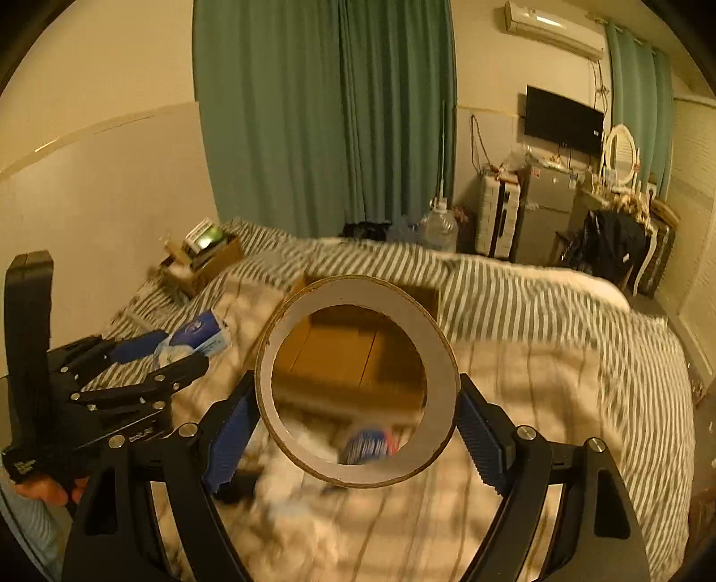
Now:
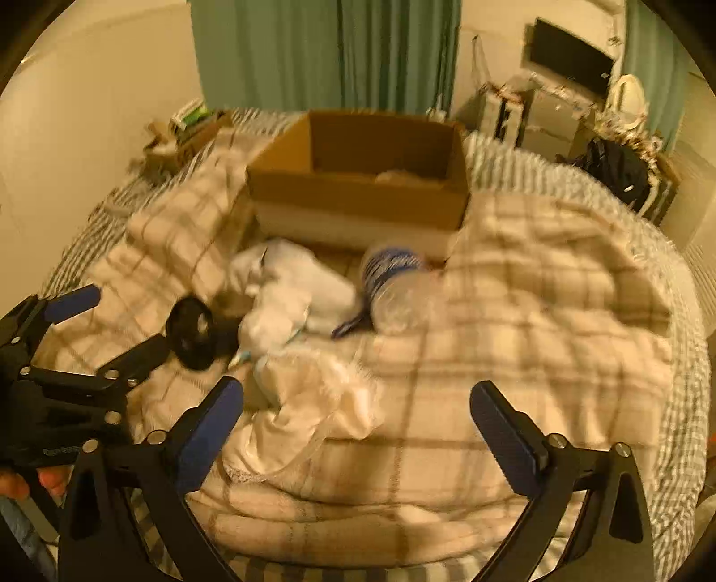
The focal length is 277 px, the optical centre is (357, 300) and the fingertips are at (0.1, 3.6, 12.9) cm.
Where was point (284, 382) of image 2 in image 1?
[285, 537]
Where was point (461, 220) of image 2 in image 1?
[424, 405]
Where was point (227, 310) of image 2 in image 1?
[246, 465]
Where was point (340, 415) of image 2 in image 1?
[319, 554]
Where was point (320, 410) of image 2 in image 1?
[305, 555]
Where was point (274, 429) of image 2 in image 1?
[279, 561]
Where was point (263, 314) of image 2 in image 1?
[270, 481]
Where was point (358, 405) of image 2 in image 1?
[330, 550]
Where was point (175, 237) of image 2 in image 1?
[199, 395]
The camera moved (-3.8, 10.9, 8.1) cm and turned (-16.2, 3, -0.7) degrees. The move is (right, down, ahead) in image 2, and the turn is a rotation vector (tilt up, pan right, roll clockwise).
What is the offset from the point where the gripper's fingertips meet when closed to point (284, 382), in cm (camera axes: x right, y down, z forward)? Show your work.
Same point in image 1: (285, 537)
Lens distortion: too large to triangulate
Estimated depth ≈ 13.6 cm
Right of the camera ≈ -3.8 cm
Down from the camera ≈ 4.3 cm
From the fingertips = (right, down, depth) - fingertips = (-3.8, 4.3, 13.6) - (0.1, 3.6, 12.9) = (-3.9, 0.7, 0.7) cm
Between the fingers? maybe
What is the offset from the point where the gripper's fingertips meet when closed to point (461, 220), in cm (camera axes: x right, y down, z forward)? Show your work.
Same point in image 1: (424, 405)
Lens distortion: too large to triangulate
Estimated depth ≈ 23.8 cm
Right of the camera ≈ 9.7 cm
Down from the camera ≈ -7.4 cm
From the fingertips = (right, down, depth) - fingertips = (9.7, -7.4, 23.8) - (0.1, 3.6, 12.9) = (9.6, -11.0, 10.9) cm
Between the fingers? no
